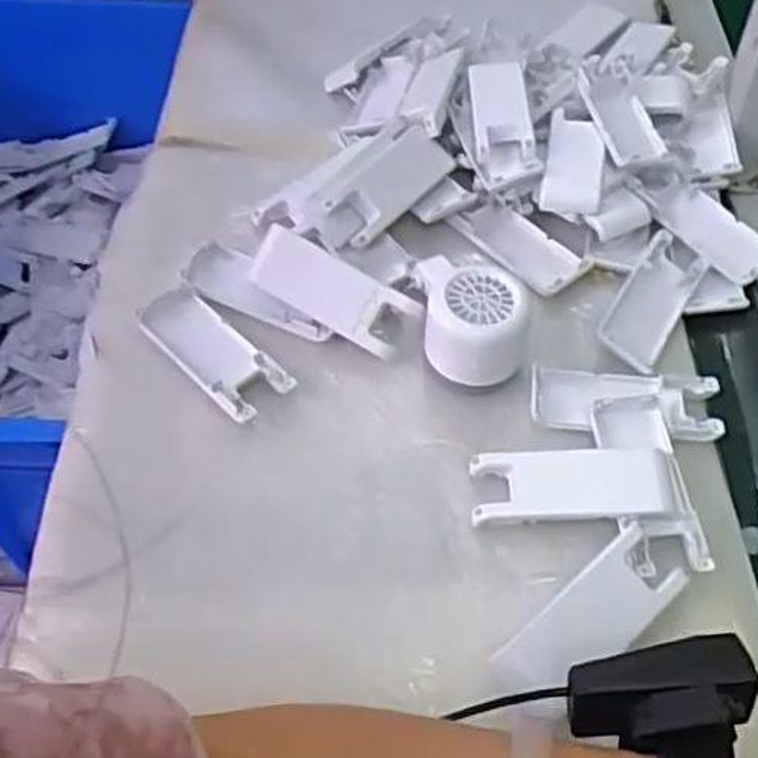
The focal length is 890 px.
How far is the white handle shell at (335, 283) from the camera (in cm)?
52.3
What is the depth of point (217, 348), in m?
0.513
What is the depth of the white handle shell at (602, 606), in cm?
41.4
